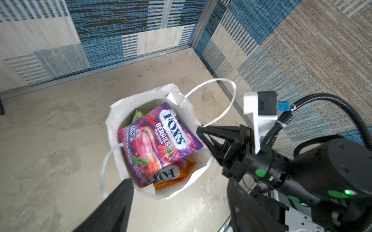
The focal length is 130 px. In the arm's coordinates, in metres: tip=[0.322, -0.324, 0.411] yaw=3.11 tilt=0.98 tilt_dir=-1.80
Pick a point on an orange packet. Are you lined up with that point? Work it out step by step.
Orange packet: pixel (173, 180)
Where the gripper would land if lowered straight down: (150, 186)
Offset right in the picture: about 0.062 m
Offset up in the picture: about 0.012 m
Picture right, in the arm's axes = (cos(yaw), sin(yaw)) = (cos(3.11), sin(3.11)) = (-1.000, 0.032)
Picture up, in the arm's axes = (-sin(yaw), cos(yaw)) = (-0.032, -1.000)
Move = offset right * picture right + offset up * picture up = 0.062 * (-1.000, 0.032) + 0.012 * (-0.032, -1.000) = (-0.062, -0.010) m
Target = tip + move = (0.322, -0.324) + (-0.062, -0.010) = (0.260, -0.334) m
Length of the move = sqrt((-0.062)^2 + (-0.010)^2) = 0.063 m
Lined up (within 0.02 m)? 0.063 >= 0.02, so no
